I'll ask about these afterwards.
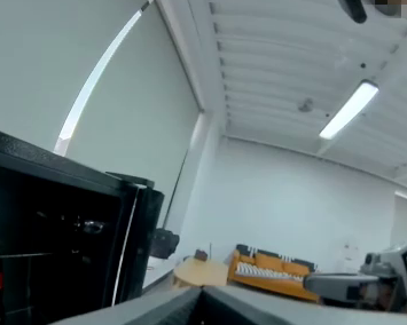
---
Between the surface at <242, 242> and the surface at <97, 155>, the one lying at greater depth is the surface at <242, 242>.
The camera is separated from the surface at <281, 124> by 3.04 m.
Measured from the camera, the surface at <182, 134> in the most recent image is 2.33 m away.
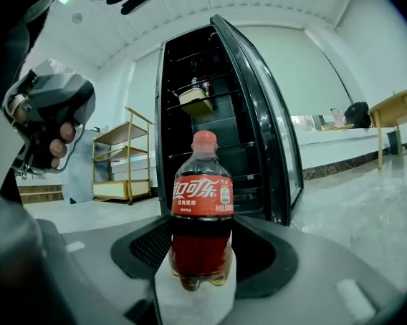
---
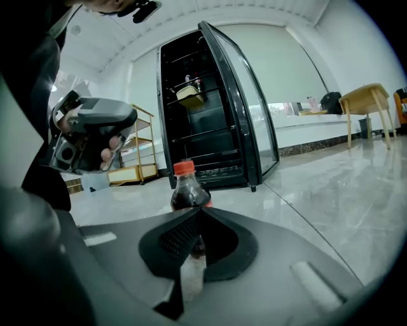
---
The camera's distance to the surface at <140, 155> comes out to 1.12 m.
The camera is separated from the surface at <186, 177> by 0.12 m.
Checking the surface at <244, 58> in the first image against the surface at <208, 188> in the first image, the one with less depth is the surface at <244, 58> in the first image.
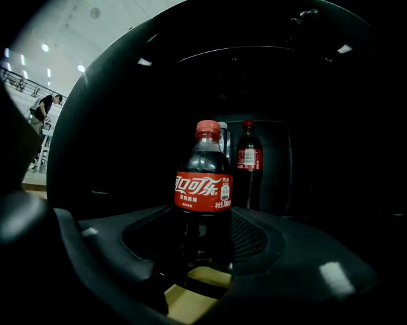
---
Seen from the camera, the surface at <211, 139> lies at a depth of 0.11 m.
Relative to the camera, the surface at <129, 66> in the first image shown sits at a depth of 1.18 m.
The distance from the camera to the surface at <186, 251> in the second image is 0.09 m.
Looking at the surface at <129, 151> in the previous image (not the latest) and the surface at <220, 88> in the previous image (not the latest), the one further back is the surface at <129, 151> in the previous image (not the latest).
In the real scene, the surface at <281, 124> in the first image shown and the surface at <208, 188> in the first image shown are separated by 1.80 m, point to point.
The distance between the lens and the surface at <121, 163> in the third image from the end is 1.11 m.
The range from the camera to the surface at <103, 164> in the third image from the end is 1.06 m.
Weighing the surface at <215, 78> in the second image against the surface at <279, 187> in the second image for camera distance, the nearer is the surface at <279, 187> in the second image.
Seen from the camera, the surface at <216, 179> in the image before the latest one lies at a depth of 0.39 m.
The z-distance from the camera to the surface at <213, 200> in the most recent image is 0.08 m.
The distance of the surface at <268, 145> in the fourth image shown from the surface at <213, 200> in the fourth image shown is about 0.27 m.
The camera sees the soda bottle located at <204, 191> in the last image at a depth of 0.08 m.
